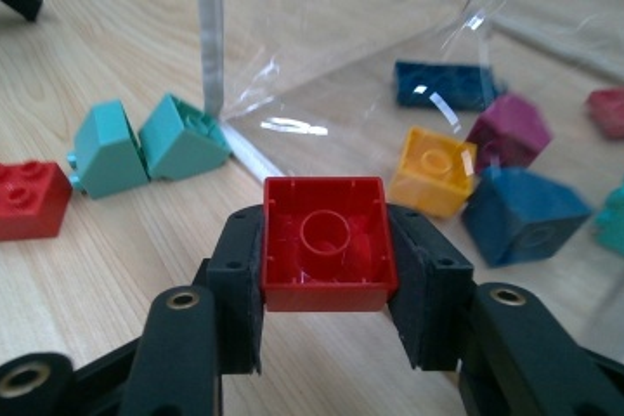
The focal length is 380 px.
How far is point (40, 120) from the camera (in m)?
0.224
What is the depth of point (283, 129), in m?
0.221
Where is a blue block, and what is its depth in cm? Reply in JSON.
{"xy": [524, 214], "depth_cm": 14.6}
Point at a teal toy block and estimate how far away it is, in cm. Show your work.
Position in the image: (104, 158)
Edges: (89, 112), (113, 193)
Span in pixels = √((113 − 89)² + (193 − 112)²) = 84 px
True span ≈ 4.0 cm
Distance from the camera = focal length × true span ÷ span in pixels = 380 × 4.0 ÷ 84 = 18.1 cm
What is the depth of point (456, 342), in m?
0.074
